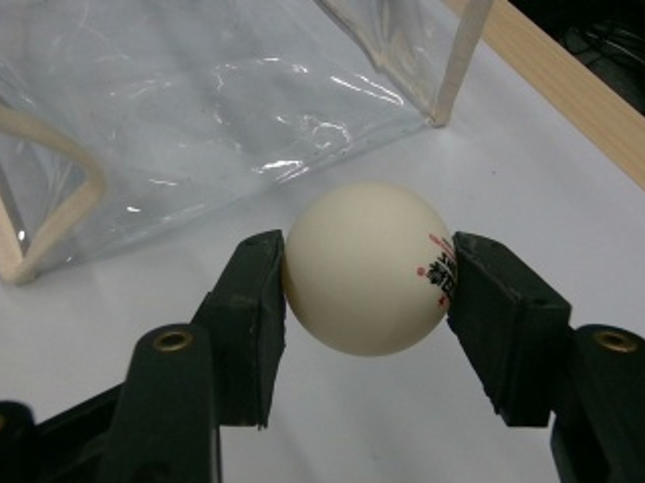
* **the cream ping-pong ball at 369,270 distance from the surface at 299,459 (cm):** 12.3
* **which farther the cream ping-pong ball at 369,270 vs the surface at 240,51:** surface at 240,51
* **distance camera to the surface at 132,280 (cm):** 19.7
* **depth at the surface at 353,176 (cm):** 24.4
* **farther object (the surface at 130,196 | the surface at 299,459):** surface at 130,196
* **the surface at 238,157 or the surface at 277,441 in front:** surface at 277,441
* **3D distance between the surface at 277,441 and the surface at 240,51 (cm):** 23.3
